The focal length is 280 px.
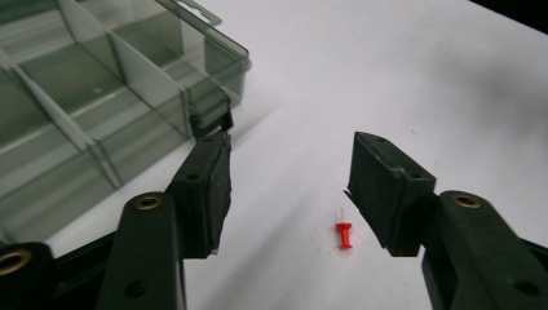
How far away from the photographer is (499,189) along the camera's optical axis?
195mm

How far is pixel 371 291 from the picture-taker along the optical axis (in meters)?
0.141

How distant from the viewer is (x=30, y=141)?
6.13 inches

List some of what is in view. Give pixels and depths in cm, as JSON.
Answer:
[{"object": "small red pushpin", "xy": [344, 235], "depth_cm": 15.3}]

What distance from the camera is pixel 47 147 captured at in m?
0.155

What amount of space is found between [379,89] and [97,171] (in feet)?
0.681

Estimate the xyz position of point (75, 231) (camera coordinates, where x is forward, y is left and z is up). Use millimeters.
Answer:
(133, 95, -37)

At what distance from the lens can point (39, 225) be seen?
0.395 ft

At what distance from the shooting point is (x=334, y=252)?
0.149 meters

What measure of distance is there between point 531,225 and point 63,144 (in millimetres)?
294

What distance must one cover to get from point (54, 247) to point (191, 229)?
0.319 feet

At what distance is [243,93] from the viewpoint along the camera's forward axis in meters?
0.204

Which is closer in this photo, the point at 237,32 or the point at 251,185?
the point at 251,185

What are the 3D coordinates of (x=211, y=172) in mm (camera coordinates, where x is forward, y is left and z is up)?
(79, 18, -5)

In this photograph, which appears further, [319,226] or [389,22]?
[389,22]

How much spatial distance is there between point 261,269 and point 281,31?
0.206 metres

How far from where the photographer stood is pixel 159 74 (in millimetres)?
146

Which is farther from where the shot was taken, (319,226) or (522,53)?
(522,53)
